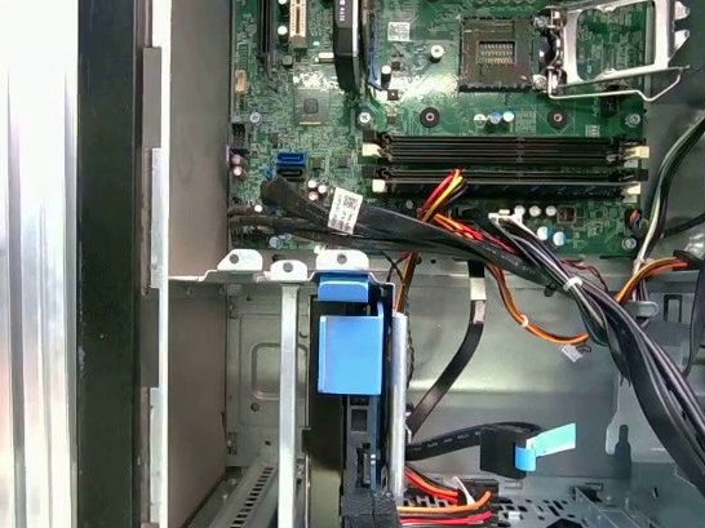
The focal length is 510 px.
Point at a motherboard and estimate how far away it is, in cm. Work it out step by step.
Position in the image: (369, 93)
Edge pixels: (232, 114), (644, 125)
Span in pixels = sqrt((644 - 232)^2 + (125 - 114)^2) = 412 px
Real span: about 24.3 cm
Depth = focal length * real span / span in pixels = 510 * 24.3 / 412 = 30.1 cm
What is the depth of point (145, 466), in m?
0.163
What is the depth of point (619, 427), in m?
0.262
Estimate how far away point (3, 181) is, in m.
0.337
